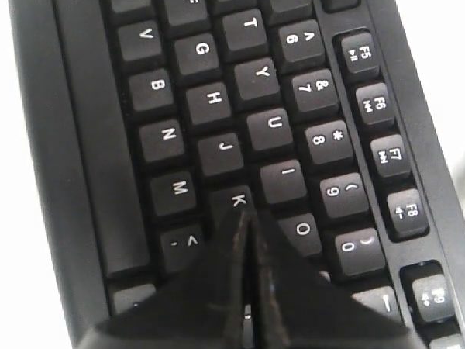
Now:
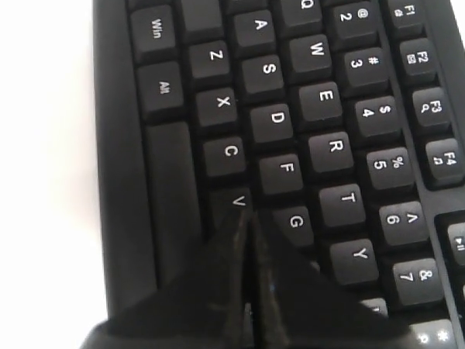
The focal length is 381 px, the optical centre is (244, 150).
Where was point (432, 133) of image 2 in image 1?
out of view
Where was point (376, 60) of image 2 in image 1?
out of view
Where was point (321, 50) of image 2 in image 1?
out of view
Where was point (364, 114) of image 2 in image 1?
out of view
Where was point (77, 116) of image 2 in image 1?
out of view
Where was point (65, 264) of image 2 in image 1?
out of view
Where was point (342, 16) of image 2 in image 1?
out of view
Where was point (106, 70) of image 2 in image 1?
out of view
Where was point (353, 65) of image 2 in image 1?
out of view
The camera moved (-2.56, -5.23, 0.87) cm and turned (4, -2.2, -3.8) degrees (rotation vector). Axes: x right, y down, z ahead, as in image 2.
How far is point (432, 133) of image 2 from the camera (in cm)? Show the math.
Match in image 1: out of view, so can't triangulate
Estimated depth: about 13.8 cm
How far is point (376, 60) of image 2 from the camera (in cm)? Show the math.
Match in image 1: out of view, so can't triangulate
Estimated depth: about 14.1 cm
